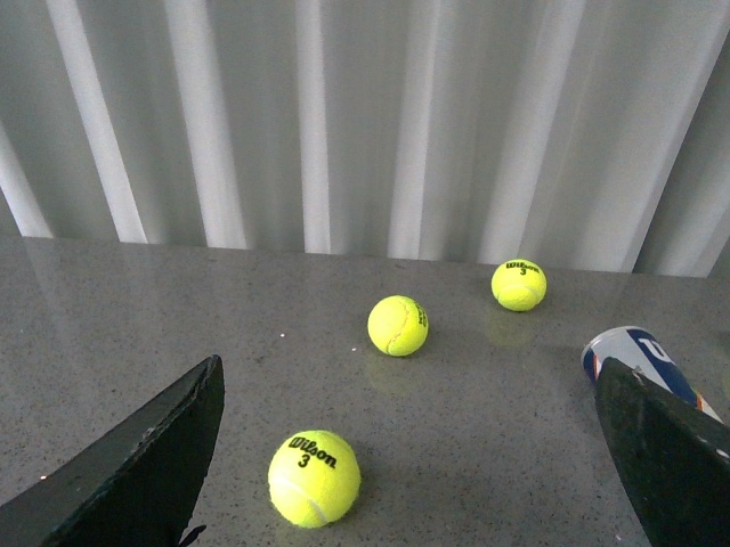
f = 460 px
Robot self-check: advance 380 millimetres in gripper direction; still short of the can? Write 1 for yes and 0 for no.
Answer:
0
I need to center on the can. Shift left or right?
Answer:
Right.
